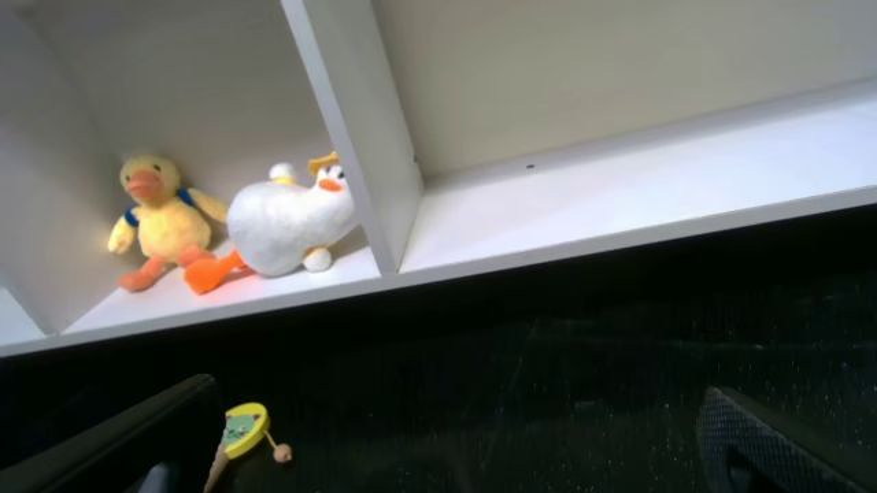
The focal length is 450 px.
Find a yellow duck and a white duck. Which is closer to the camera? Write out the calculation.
Yellow duck: at (162, 221), depth ≈ 43.2 cm
White duck: at (281, 226), depth ≈ 33.9 cm
Depths: 33.9 < 43.2
Closer: white duck
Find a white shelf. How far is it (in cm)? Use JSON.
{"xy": [617, 180], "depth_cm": 36.6}
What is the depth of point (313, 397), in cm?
36.2
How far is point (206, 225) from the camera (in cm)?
46.1
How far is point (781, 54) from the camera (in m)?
0.426
